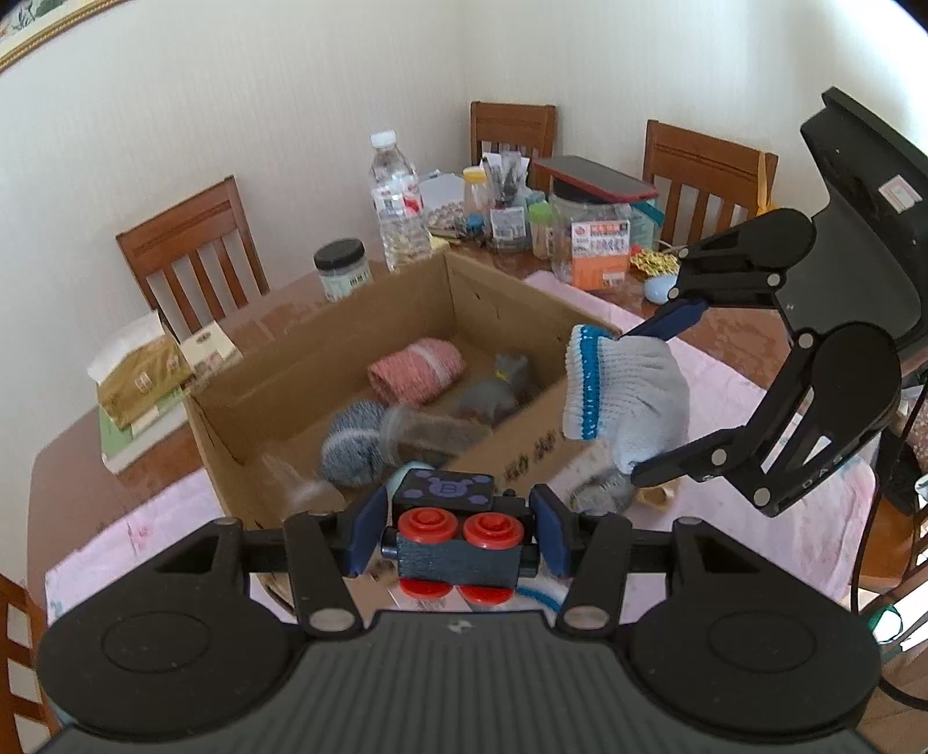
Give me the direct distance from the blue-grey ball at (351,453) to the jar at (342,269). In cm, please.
30.4 cm.
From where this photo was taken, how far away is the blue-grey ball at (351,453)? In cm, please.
33.4 cm.
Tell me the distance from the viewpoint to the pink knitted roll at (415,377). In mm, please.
405 mm.
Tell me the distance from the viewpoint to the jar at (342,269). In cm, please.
54.4 cm.
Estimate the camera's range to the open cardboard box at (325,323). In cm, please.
38.6 cm.
